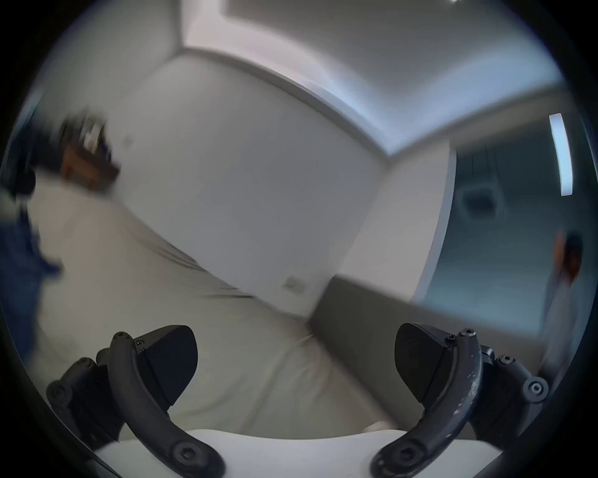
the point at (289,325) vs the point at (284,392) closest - The point at (284,392).
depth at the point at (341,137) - 1.58m.
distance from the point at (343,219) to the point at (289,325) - 1.00m.
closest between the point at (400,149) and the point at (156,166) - The point at (156,166).
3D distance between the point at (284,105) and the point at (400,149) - 1.27m.
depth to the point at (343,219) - 1.56m.
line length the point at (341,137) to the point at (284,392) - 1.98m.
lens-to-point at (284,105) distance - 1.44m.
